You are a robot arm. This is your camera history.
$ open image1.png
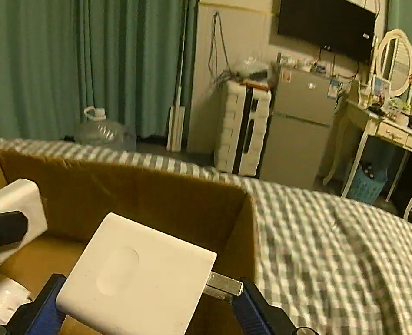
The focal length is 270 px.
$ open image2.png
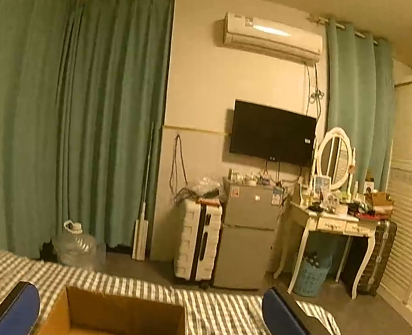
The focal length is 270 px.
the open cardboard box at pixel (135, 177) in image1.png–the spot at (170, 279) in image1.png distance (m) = 0.1
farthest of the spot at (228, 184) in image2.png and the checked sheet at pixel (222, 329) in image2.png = spot at (228, 184) in image2.png
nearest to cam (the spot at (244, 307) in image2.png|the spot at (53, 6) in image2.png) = spot at (244, 307) in image2.png
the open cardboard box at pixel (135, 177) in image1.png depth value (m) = 0.2
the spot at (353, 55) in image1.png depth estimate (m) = 1.6
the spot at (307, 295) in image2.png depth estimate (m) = 1.8
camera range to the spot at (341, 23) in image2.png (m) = 2.1
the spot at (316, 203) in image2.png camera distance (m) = 1.9
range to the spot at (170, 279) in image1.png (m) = 0.1
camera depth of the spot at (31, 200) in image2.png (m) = 1.6
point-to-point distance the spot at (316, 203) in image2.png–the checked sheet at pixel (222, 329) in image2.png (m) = 1.6
